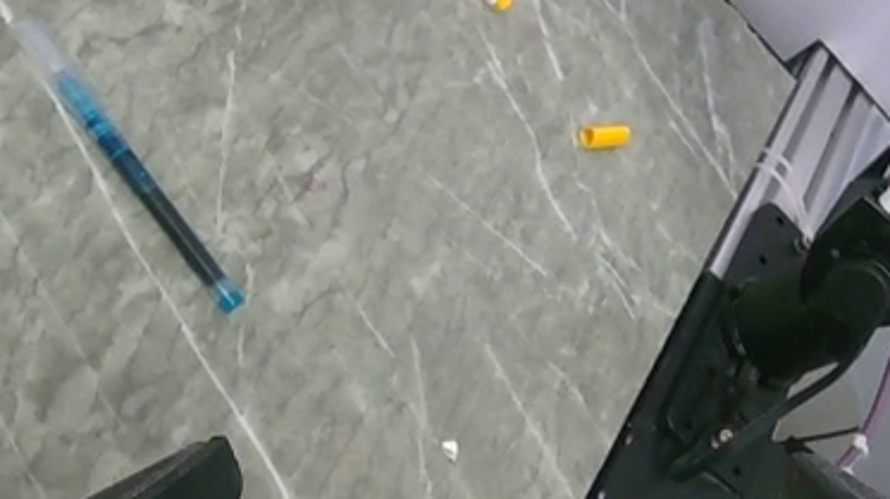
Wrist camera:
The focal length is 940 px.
> How far ahead of the fingertips is the blue pen at (63, 77), measured along the gripper's pointing direction? Report lengths in centimeters. Tell me briefly.
Approximately 24.4 cm.
> Measure the sideways offset of the blue pen at (63, 77) from the jaws. Report lengths in centimeters. Answer in a sentence.
I'd say 19.3 cm left.
